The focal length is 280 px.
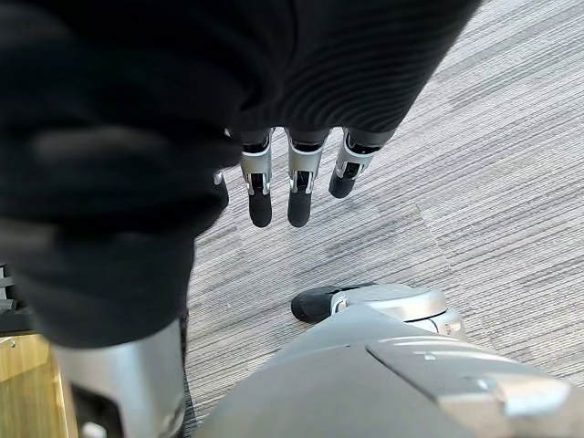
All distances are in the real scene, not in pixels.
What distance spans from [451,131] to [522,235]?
8.83 inches

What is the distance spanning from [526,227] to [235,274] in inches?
21.76

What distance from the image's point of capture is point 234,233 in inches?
25.47

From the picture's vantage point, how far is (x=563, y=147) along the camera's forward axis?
0.46m

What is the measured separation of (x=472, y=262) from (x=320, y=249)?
26.8 centimetres

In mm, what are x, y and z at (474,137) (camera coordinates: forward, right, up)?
(512, 354, 174)

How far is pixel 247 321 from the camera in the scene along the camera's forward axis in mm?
594

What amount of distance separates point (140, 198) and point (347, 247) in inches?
20.86

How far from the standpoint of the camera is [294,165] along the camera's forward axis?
0.14m

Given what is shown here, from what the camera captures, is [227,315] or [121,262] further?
[227,315]

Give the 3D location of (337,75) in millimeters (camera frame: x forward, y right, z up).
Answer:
(64, 12, 36)

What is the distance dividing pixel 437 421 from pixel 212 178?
77 millimetres

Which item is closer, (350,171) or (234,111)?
(234,111)

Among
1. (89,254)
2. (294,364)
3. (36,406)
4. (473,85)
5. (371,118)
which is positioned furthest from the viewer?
(473,85)

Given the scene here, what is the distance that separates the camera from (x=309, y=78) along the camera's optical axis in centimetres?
6.3

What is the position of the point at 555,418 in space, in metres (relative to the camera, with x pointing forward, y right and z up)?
(0.062, 0.063, -0.044)

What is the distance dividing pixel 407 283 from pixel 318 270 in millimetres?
166

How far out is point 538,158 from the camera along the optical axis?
1.548 ft

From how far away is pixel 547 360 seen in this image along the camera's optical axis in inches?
16.46

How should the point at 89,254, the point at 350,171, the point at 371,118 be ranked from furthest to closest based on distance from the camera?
the point at 350,171 → the point at 371,118 → the point at 89,254

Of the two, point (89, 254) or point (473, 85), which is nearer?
point (89, 254)

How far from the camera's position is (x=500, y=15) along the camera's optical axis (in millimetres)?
537

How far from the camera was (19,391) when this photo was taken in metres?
0.36
